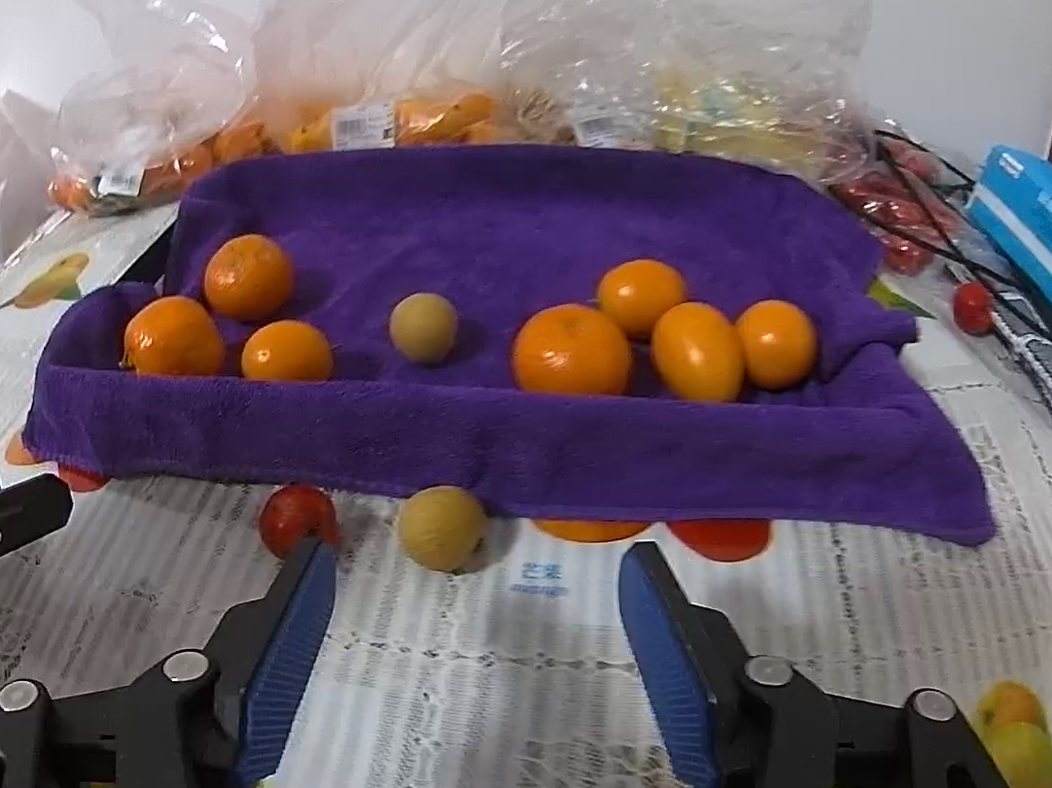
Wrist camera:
Sorting by position in the frame with the highest in the image listed first, which of the tan round fruit at (423,328) or the small red fruit at (298,519) comes first? Answer: the tan round fruit
Pulling the small red fruit at (298,519) to centre it in the picture: is the leading edge its left or right side? Answer: right
